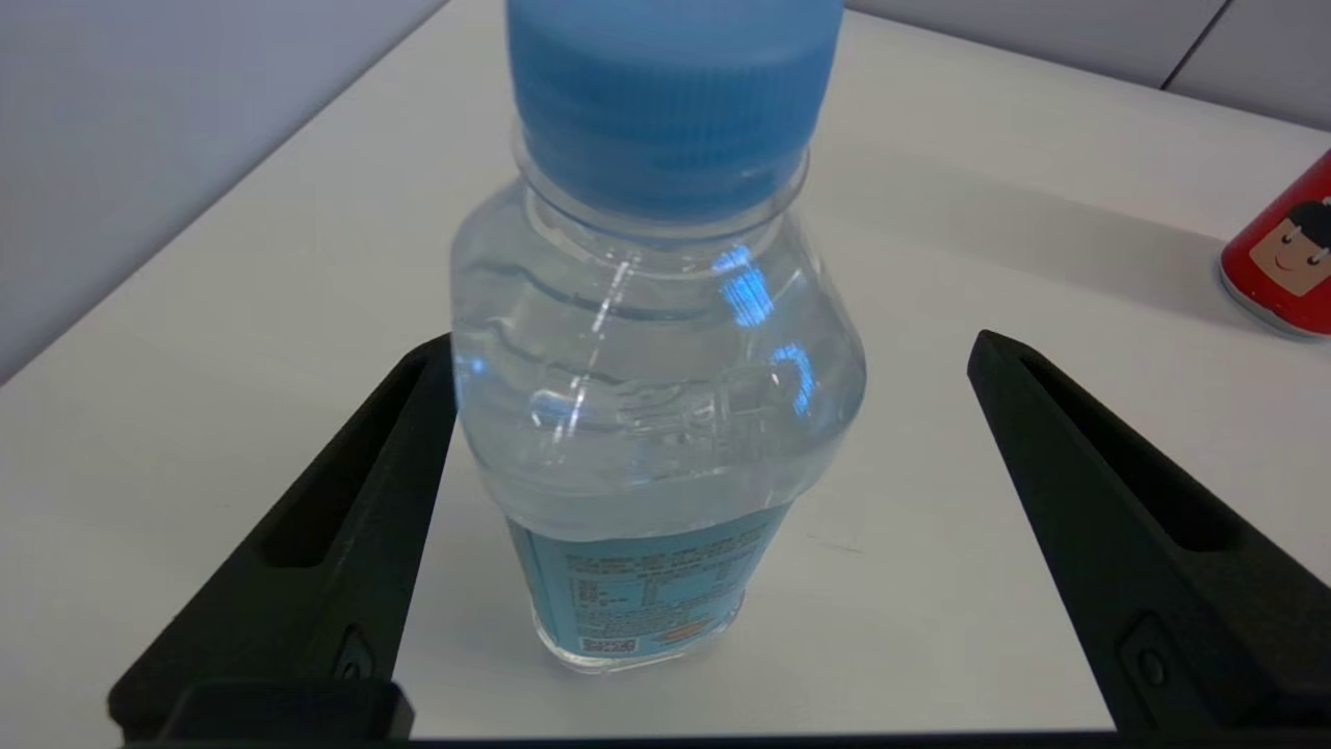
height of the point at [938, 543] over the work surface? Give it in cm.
approx. 0.0 centimeters

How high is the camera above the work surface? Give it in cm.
approx. 20.0 centimeters

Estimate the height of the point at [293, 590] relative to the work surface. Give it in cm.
approx. 12.7 centimeters

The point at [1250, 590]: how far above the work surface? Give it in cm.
approx. 13.5 centimeters

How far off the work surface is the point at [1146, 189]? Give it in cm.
approx. 0.0 centimeters

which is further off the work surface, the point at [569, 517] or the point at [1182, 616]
the point at [1182, 616]

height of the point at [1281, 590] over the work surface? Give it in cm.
approx. 13.6 centimeters

